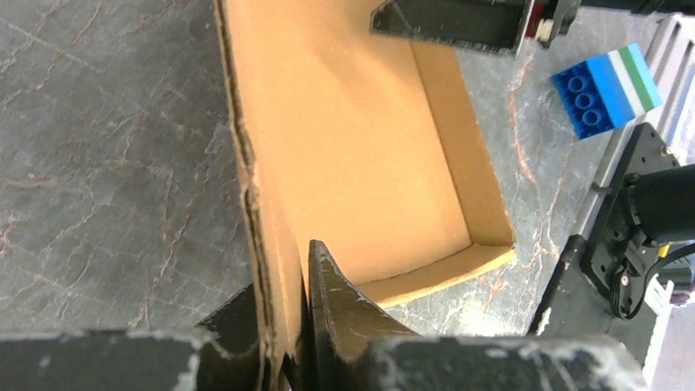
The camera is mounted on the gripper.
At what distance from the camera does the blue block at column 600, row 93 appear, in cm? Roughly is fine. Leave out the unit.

37

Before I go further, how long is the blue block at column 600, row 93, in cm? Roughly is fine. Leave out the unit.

6

